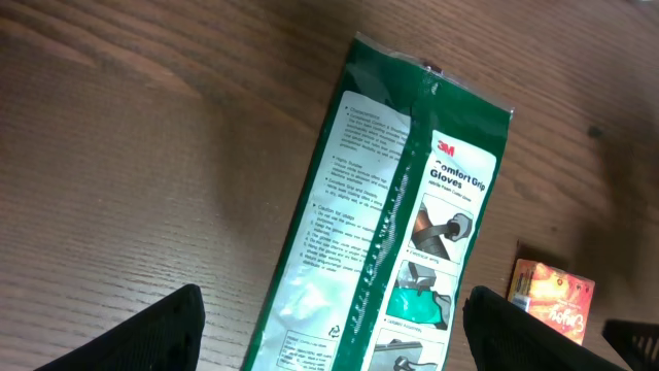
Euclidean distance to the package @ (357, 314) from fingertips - 0.13 metres
